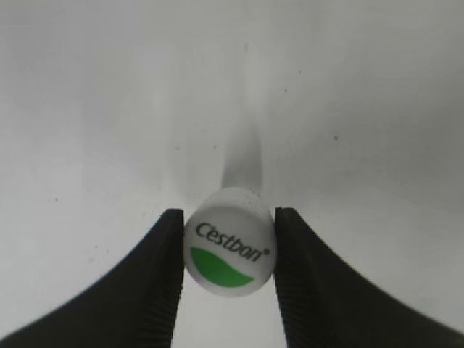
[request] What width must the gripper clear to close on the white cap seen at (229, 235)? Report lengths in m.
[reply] Probably around 0.028 meters.
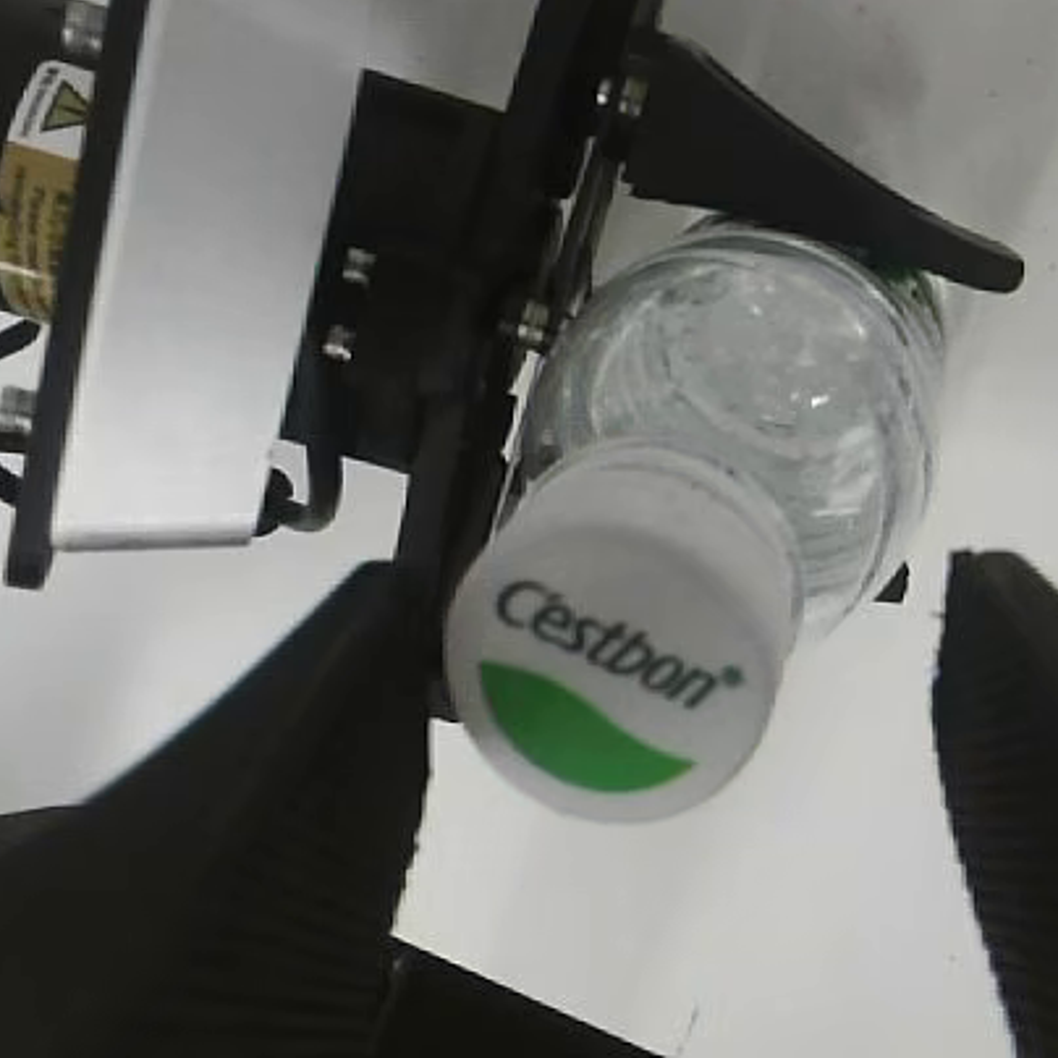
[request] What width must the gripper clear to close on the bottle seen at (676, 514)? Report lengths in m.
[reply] Probably around 0.051 meters.
